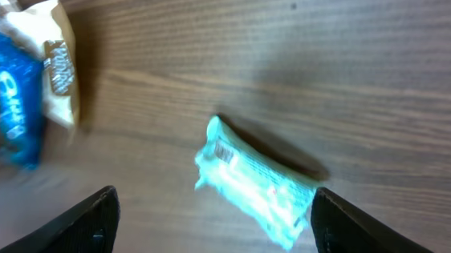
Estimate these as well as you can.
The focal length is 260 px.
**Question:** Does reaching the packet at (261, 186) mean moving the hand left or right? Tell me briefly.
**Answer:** Right, as far as I can tell.

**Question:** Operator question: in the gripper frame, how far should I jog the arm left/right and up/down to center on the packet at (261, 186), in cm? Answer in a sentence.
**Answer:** It's 4.3 centimetres to the right and 9.2 centimetres down.

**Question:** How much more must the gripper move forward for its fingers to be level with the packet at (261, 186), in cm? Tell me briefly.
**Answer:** About 11.4 centimetres.

